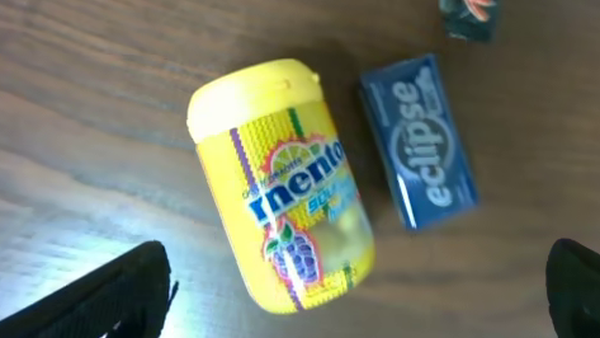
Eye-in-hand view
Q: To push the blue Eclipse pack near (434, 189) off the nearer of the photo's left and right edges, which side of it do I poke, left or right?
A: left
Q: Which half of the frame is the worse place to drop a tool that must not touch the blue Eclipse pack, right or left?
A: right
